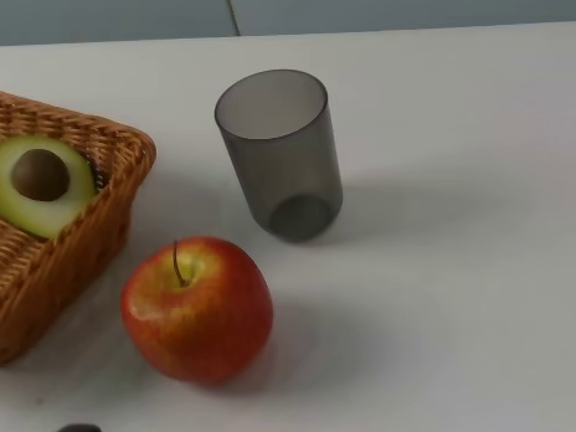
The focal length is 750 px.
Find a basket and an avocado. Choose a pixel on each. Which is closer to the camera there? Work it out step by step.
Basket: at (34, 276), depth ≈ 42.7 cm
Avocado: at (39, 180), depth ≈ 50.1 cm
Depths: 42.7 < 50.1
Closer: basket
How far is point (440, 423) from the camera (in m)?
0.414
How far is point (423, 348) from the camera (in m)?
0.447
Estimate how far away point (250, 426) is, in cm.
42.2
